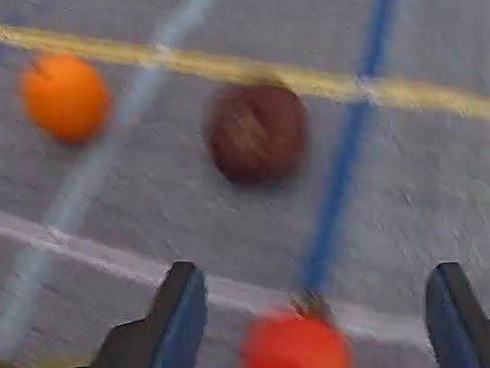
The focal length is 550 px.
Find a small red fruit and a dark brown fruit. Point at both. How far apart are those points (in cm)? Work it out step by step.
Small red fruit: at (299, 356), depth ≈ 14.5 cm
Dark brown fruit: at (259, 122), depth ≈ 20.6 cm
Difference in the image plane ≈ 6.9 cm
Depth difference = 20.6 - 14.5 = 6.1 cm
Straight-line distance = √(difference in the image plane² + depth difference²) = √(6.9² + 6.1²) = 9.2 cm
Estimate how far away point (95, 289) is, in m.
0.186
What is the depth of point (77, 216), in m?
0.208
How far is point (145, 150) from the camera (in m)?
0.230
